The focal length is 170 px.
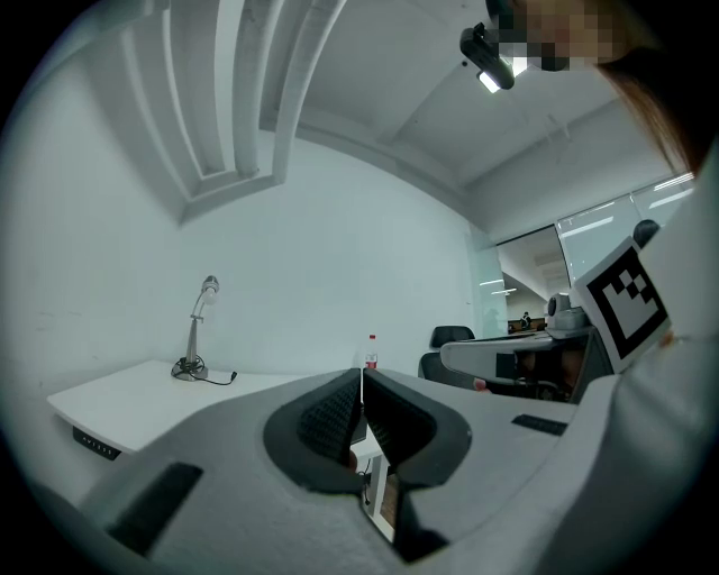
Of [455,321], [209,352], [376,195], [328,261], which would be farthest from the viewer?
[455,321]

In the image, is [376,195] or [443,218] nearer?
[376,195]

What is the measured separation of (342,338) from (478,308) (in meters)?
1.582

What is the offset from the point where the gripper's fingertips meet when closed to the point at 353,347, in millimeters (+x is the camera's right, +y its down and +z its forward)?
(-45, 304, 847)

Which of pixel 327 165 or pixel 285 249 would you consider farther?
pixel 327 165

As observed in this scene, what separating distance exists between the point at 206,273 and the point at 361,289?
871mm

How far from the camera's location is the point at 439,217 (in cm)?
163.7

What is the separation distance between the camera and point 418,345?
1.182m

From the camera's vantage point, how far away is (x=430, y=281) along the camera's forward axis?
1.362 metres

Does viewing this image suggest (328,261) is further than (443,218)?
No

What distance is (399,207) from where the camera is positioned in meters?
1.370

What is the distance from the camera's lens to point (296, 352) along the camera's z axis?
0.813 metres

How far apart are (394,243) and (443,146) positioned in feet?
6.824

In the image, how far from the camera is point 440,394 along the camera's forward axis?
0.069 metres

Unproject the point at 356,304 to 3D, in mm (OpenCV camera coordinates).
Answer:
(-18, 110, 1016)

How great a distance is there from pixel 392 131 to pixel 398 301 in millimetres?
2034

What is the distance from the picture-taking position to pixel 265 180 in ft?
2.948

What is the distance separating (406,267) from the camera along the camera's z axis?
1.258 m

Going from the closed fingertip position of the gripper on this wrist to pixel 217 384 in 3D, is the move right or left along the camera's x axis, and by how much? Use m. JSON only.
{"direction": "left", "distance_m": 0.550}

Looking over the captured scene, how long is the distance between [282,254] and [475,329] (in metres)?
1.909

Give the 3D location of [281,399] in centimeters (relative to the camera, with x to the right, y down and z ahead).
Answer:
(-3.7, 5.3, 6.7)

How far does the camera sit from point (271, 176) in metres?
0.918

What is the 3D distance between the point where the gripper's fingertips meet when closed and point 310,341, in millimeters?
828

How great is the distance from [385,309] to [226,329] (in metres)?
0.922

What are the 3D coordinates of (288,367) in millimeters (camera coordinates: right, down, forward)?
(-364, 414, 777)

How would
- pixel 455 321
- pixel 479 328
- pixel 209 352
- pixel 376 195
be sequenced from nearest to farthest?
pixel 209 352, pixel 376 195, pixel 455 321, pixel 479 328

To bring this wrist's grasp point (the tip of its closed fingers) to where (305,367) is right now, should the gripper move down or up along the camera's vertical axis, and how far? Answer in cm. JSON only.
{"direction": "down", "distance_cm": 37.2}
